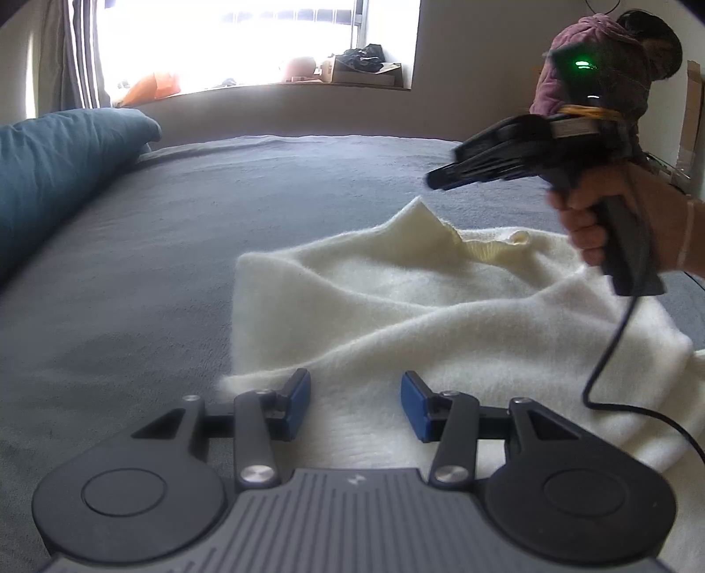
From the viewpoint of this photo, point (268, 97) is 116.8cm away.
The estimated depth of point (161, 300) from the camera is 23.0cm.
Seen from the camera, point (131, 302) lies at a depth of 22.5cm.
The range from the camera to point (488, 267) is 27.1cm.
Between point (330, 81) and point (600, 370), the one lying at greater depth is point (330, 81).
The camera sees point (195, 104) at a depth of 107.8cm.
